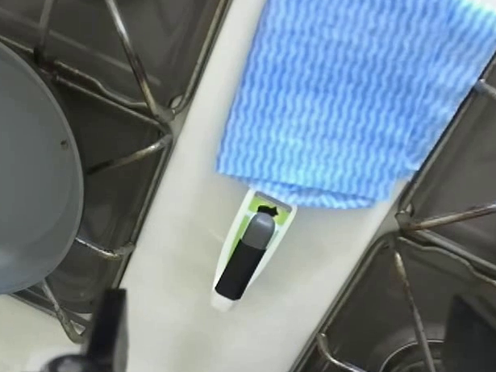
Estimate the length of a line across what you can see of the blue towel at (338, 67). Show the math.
True size ≈ 14.3 cm
Endpoints: (255, 40), (457, 106)
Size in pixels = sqrt((457 - 255)^2 + (106 - 40)^2) = 213 px
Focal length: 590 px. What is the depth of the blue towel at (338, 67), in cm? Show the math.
Distance = focal length * true size / size in pixels = 590 * 14.3 / 213 = 39.6 cm
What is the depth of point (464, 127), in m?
0.412
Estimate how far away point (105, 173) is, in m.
0.488
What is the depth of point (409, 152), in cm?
41.6
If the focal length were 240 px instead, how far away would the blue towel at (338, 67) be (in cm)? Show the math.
Distance = focal length * true size / size in pixels = 240 * 14.3 / 213 = 16.1 cm
